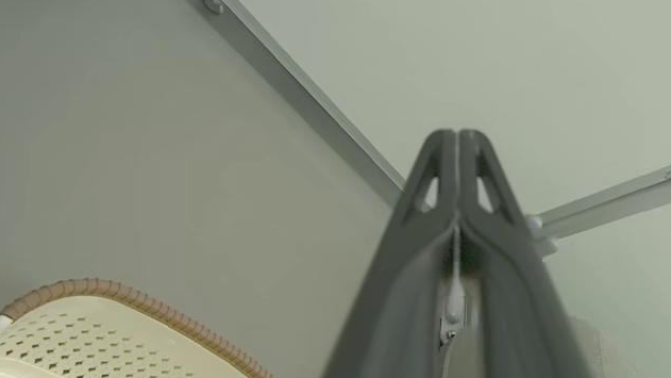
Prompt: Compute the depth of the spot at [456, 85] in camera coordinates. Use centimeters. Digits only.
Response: 71.8

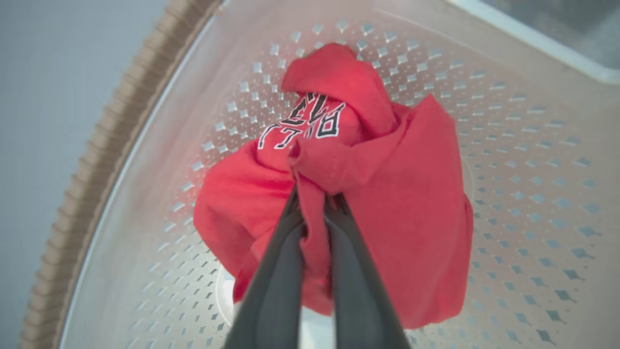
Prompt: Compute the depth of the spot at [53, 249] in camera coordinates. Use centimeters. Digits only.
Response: 7.5

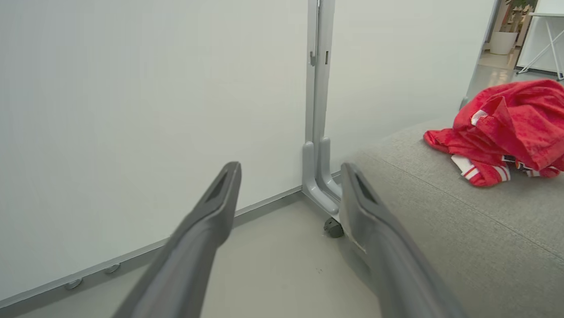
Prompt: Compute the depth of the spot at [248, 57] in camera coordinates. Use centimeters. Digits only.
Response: 55.3

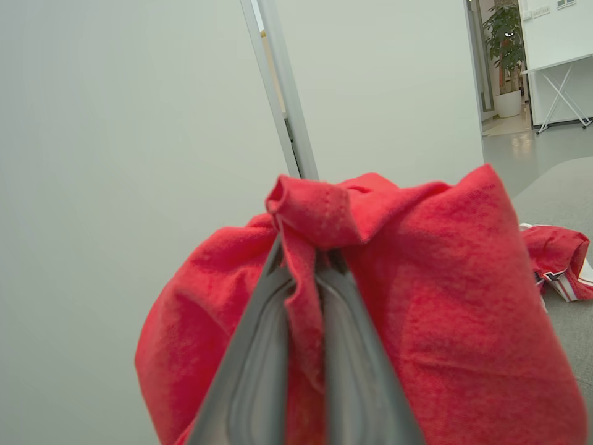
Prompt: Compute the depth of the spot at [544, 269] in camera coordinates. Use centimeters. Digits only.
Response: 41.5

